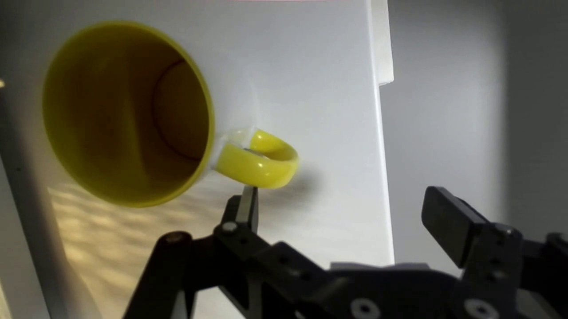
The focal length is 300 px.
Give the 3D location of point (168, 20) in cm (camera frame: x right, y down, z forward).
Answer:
(-7.8, -9.8, 21.5)

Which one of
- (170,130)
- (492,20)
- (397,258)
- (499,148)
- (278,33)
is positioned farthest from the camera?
(397,258)

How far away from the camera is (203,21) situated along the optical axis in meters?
0.211

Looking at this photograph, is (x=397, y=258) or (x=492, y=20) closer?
(x=492, y=20)

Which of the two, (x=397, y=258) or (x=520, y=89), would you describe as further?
(x=397, y=258)

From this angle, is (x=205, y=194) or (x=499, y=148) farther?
(x=499, y=148)

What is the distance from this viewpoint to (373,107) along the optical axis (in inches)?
8.21

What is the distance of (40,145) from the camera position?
0.822 feet

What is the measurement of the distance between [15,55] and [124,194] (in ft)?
0.549

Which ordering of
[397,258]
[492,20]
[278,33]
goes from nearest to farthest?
[278,33] < [492,20] < [397,258]

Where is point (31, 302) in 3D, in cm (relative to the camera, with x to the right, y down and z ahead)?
(-20.4, 11.8, 25.1)

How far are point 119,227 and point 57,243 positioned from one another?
0.064 meters

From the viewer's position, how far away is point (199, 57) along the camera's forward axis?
21.7cm

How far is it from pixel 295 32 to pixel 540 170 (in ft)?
1.238

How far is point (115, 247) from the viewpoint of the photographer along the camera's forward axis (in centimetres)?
26.0

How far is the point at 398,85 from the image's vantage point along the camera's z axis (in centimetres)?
38.3

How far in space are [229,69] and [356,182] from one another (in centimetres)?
12.2

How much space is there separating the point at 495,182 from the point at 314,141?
0.312m

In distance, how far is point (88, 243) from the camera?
0.263m

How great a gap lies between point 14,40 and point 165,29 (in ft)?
0.409

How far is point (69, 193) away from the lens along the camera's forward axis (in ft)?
0.839

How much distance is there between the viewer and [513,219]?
399 mm

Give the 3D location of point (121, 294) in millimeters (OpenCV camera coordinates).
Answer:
(-139, 120, 269)
